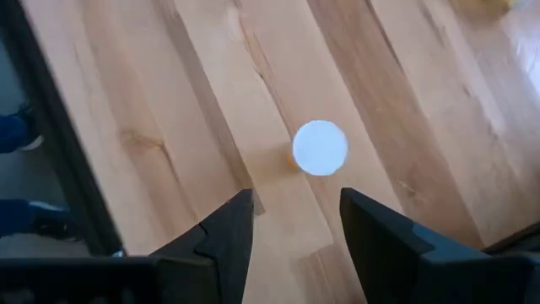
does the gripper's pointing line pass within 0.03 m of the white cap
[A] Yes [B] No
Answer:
A
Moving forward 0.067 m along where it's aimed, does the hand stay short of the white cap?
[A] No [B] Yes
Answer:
A
